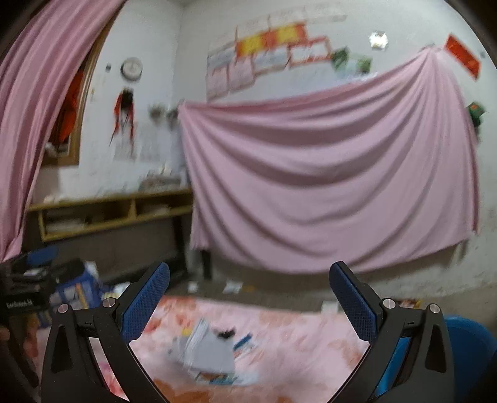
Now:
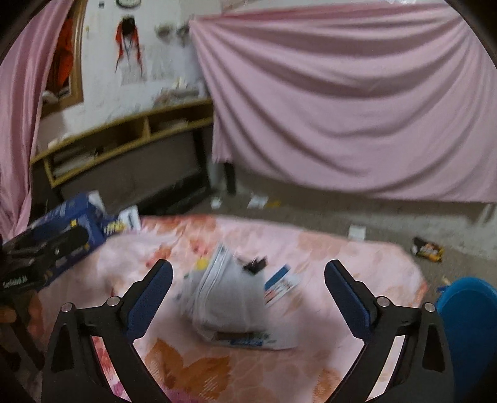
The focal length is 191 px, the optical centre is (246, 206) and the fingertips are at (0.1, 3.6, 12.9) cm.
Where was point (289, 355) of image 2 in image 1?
[252, 389]
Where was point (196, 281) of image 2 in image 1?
[183, 342]
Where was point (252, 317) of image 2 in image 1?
[224, 365]
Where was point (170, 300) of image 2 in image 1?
[163, 355]
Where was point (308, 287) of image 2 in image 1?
[266, 348]
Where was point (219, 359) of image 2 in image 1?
[201, 392]
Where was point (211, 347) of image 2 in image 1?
[195, 384]
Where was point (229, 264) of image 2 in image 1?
[207, 331]
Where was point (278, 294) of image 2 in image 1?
[244, 352]
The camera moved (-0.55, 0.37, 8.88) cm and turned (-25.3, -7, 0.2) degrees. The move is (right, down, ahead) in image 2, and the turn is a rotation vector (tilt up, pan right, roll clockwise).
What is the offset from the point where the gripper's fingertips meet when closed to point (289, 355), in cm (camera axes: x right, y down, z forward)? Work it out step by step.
In image 1: (252, 389)
Lens distortion: too large to triangulate
Depth by eye ≈ 11.6 cm
Right of the camera ≈ 3.4 cm
Down from the camera ≈ 11.9 cm
Offset = (right, down, depth) − fingertips = (3.4, 11.9, 11.6) − (0.1, 3.6, 12.9) = (3.3, 8.3, -1.3) cm
Between the fingers? no
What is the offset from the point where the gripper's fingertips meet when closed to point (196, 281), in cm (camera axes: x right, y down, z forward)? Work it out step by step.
In image 1: (183, 342)
Lens distortion: too large to triangulate
Depth by eye ≈ 18.0 cm
Right of the camera ≈ -5.1 cm
Down from the camera ≈ 7.6 cm
Offset = (right, down, depth) − fingertips = (-5.1, 7.6, 18.0) − (0.1, 3.6, 12.9) = (-5.2, 4.0, 5.1) cm
Between the fingers? no
